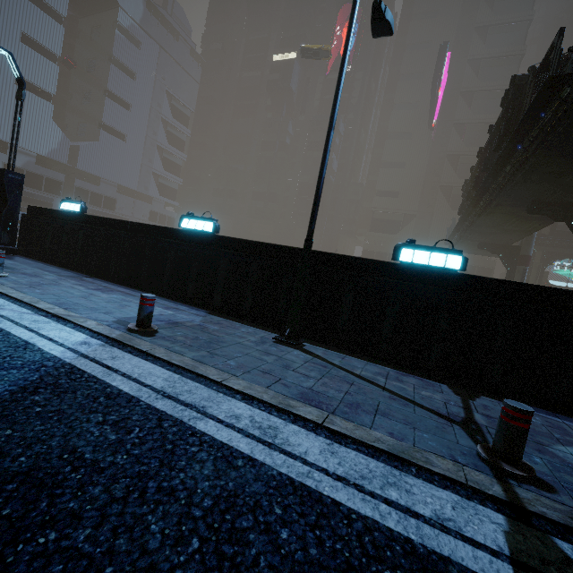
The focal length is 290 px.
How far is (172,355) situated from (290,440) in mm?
2108

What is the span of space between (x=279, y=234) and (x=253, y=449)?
68.7 meters

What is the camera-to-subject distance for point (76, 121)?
5600 centimetres

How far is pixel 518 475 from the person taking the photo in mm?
2529

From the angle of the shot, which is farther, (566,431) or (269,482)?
(566,431)

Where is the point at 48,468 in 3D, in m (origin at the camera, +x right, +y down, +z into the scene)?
(-1.43, 1.09, 1.72)

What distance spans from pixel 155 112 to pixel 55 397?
7562 centimetres

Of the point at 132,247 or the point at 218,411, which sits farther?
the point at 132,247

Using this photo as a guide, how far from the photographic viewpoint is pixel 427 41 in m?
57.8

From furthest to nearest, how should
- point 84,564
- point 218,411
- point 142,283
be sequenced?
point 142,283 → point 218,411 → point 84,564

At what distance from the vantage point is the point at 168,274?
8.06 meters

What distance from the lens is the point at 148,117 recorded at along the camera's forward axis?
60719mm

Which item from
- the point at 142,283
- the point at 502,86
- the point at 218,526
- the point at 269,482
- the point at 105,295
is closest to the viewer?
the point at 218,526

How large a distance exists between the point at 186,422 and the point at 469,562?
2110 millimetres

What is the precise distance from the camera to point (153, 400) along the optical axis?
8.82 feet

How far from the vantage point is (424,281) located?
18.3 ft

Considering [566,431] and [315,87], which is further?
[315,87]

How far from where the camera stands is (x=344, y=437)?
272 cm

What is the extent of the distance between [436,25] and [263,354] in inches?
3163

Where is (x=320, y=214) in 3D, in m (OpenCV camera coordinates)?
(7.65, -15.99, 63.56)

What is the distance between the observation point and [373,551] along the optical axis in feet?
5.21

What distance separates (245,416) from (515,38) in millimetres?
79907

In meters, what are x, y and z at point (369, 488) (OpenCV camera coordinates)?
(0.60, 1.47, 2.08)
